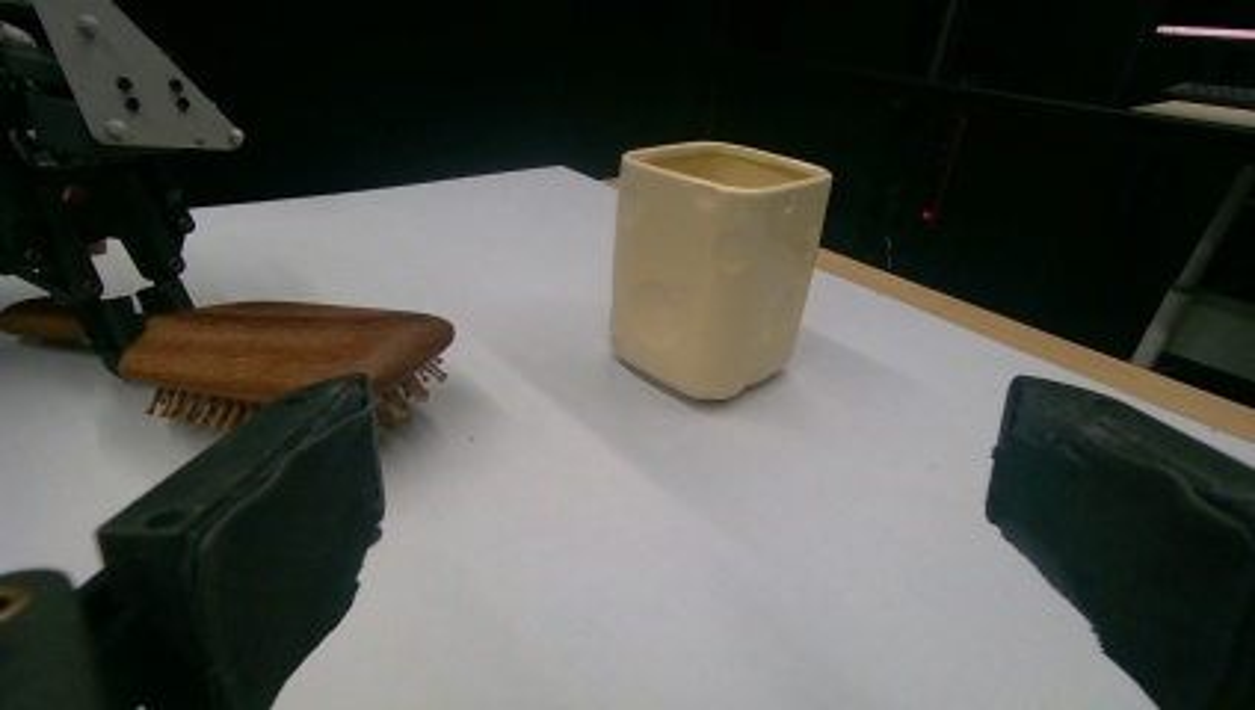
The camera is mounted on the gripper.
To stop the cup from being pushed sideways into the wooden hairbrush, which side of the cup should a stopper go on, right or left, as the camera sees it?
Answer: Left.
As the camera sees it, on which side, left or right, is the cup free to be touched without a sideways swipe also catching the wooden hairbrush?
Answer: Right.
